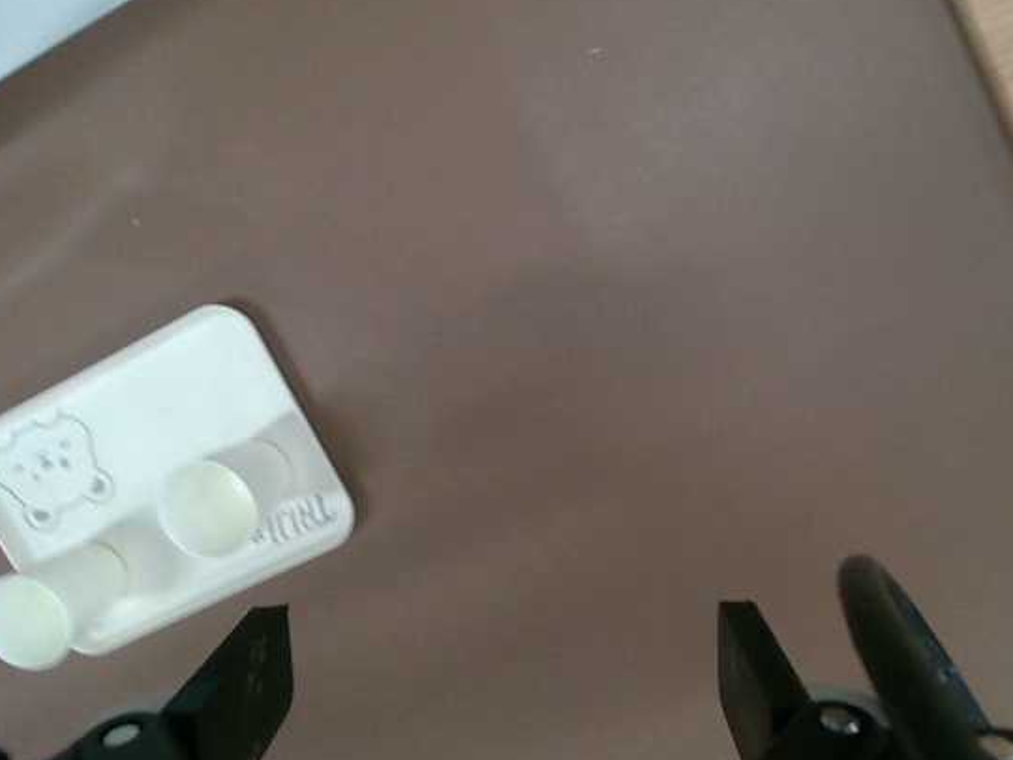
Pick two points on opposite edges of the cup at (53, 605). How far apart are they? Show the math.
Physical size ≈ 6.6 cm
Opposite edges: (39, 566), (69, 647)
Apparent size = √((69 − 39)² + (647 − 566)²) = 86 px
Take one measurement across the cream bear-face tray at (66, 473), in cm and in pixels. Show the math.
Physical size ≈ 22.2 cm
Opposite edges: (90, 369), (215, 602)
Apparent size = √((215 − 90)² + (602 − 369)²) = 264 px
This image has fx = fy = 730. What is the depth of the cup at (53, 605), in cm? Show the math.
Depth = focal length × physical size ÷ apparent size = 730 × 6.6 ÷ 86 = 56.0 cm
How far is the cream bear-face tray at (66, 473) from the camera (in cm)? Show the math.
Depth = focal length × physical size ÷ apparent size = 730 × 22.2 ÷ 264 = 61.4 cm
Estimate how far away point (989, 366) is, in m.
0.536
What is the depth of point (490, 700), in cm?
62.4
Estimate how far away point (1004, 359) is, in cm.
53.4
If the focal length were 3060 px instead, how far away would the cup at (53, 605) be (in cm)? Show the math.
Depth = focal length × physical size ÷ apparent size = 3060 × 6.6 ÷ 86 = 234.8 cm
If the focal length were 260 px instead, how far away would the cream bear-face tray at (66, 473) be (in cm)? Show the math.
Depth = focal length × physical size ÷ apparent size = 260 × 22.2 ÷ 264 = 21.9 cm
